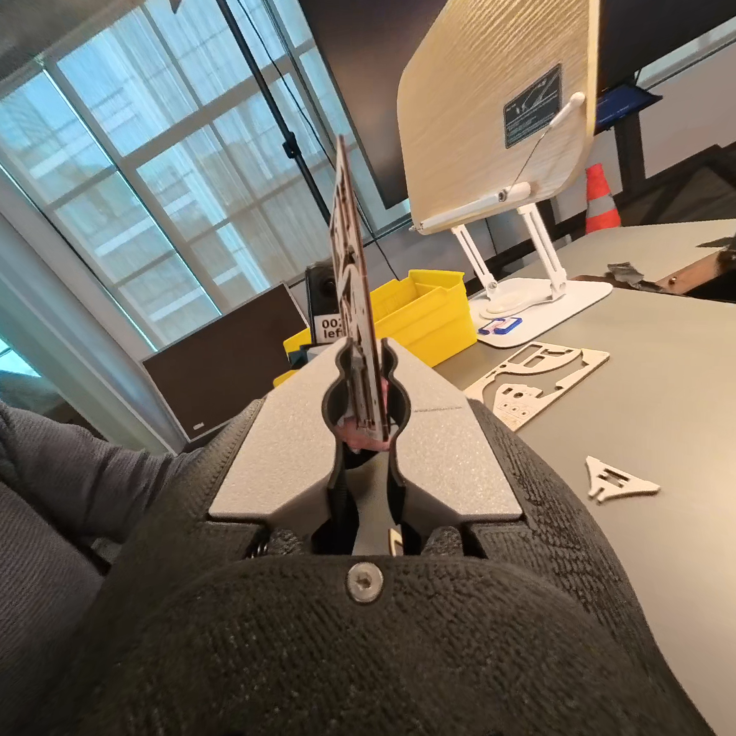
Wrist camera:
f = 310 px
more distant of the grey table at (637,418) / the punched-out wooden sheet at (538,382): The punched-out wooden sheet.
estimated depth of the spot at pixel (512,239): 246 cm.
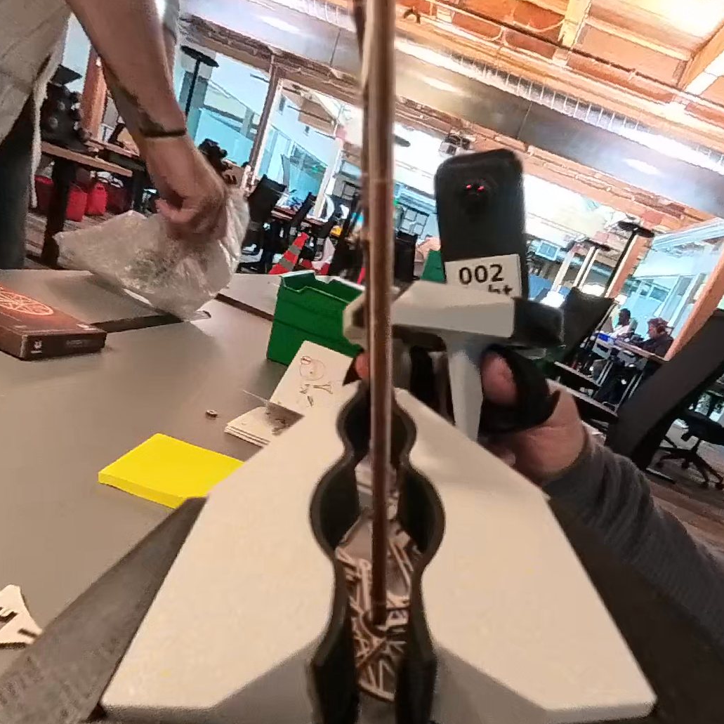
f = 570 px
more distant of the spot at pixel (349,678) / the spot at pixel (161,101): The spot at pixel (161,101).
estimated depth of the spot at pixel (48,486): 31 cm.
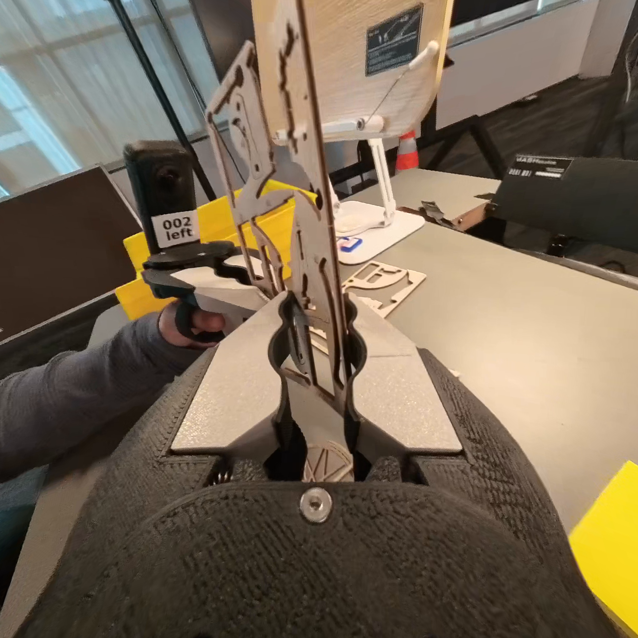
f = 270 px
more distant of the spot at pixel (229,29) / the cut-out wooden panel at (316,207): The spot at pixel (229,29).
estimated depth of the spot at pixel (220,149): 15 cm.
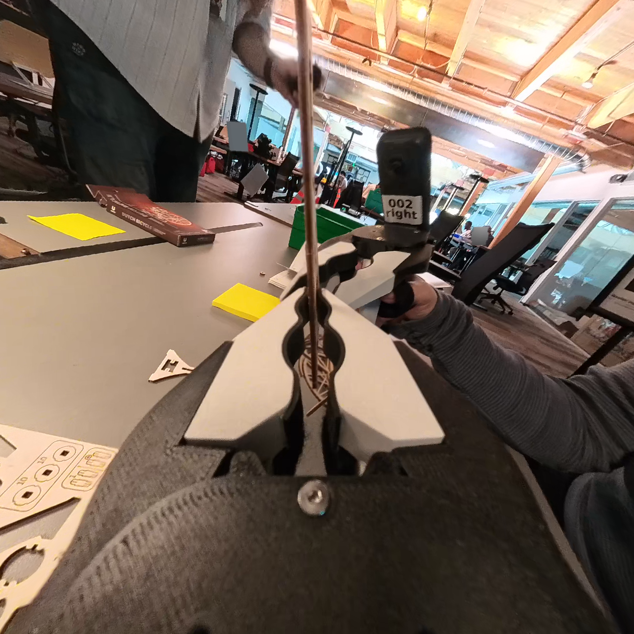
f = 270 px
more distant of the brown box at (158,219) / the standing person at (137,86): The standing person.
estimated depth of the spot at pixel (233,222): 71 cm.
